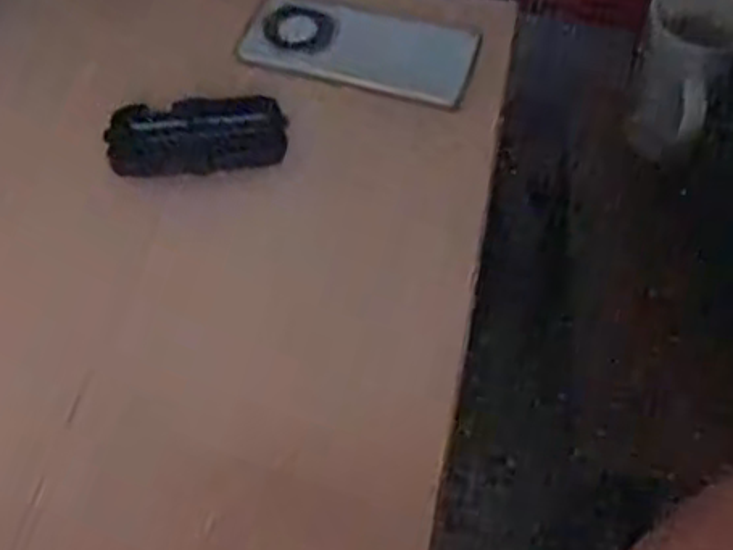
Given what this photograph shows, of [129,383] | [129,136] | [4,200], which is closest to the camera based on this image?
[129,136]

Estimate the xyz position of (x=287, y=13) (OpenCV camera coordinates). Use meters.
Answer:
(-0.057, -0.188, 0.717)

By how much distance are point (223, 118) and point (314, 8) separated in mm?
128

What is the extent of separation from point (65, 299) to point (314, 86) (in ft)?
0.79

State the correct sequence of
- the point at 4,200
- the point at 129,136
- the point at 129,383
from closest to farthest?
the point at 129,136
the point at 4,200
the point at 129,383

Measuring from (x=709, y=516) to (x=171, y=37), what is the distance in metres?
0.48

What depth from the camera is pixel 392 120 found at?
27.79 inches

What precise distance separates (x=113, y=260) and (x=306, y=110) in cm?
18.4

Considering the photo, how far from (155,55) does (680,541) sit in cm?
47.7

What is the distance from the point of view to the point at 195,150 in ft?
2.18

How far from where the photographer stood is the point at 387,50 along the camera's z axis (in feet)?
2.33

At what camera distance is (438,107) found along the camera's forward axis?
702 mm

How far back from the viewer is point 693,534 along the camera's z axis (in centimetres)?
41.3

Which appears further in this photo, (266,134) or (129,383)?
(129,383)

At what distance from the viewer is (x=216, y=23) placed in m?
0.71

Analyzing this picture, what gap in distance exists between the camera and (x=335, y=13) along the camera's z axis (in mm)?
718

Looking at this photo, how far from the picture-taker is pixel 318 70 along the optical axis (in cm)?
70.0

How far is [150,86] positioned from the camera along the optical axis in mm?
707

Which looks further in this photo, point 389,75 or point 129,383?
point 129,383

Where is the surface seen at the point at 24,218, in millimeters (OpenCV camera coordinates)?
(-241, -40, 712)

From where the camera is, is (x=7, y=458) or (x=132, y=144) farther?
(x=7, y=458)

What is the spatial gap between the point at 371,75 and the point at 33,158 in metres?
0.24

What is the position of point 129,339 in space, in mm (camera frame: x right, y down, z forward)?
(-179, 48, 772)
